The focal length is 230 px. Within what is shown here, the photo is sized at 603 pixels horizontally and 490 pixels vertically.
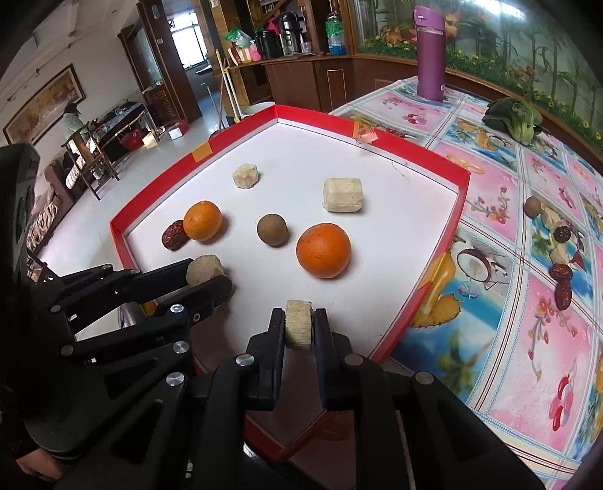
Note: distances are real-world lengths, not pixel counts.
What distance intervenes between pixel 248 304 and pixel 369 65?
56.94 inches

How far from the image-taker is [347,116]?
0.291 m

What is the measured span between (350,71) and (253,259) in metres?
1.459

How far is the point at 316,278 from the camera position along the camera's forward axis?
15.1cm

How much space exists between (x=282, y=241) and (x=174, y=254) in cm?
9.8

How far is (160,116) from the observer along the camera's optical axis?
2.964 meters

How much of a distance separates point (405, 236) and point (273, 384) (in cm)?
14.1

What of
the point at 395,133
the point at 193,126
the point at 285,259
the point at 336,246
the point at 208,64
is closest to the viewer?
the point at 336,246

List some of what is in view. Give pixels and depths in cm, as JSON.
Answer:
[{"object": "smaller pale chunk", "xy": [299, 323], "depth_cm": 10.7}]

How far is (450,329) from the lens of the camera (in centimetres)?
12.1

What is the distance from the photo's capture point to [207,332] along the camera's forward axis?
0.139 meters

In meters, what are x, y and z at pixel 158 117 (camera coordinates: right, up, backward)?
(-2.481, 2.415, -3.001)

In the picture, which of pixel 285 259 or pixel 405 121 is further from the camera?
pixel 405 121

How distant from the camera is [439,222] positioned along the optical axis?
0.167 metres

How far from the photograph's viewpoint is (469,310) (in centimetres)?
12.4

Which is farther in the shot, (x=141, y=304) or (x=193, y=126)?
(x=193, y=126)

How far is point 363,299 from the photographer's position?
14.0 cm

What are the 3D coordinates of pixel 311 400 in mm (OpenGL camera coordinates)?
(7, -80, -110)
